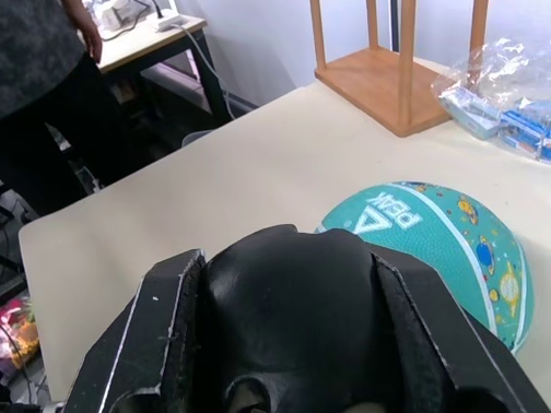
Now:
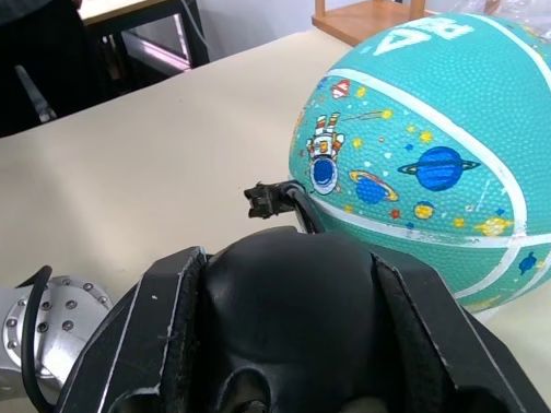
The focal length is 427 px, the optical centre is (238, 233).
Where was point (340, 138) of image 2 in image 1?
hidden
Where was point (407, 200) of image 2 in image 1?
hidden
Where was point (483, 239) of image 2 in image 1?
hidden
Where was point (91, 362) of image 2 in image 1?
on the gripper
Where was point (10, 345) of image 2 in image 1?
out of view
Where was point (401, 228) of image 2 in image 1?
hidden
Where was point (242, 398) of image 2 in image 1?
on the gripper
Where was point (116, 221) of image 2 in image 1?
hidden
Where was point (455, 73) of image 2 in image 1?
hidden
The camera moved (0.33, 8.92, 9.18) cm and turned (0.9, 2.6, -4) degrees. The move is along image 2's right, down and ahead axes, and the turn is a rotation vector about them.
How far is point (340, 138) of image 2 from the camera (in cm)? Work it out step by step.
Same point in image 1: hidden, so can't triangulate
Estimated depth ≈ 20.7 cm
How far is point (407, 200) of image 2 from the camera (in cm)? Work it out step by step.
Same point in image 1: hidden, so can't triangulate
Estimated depth ≈ 19.1 cm
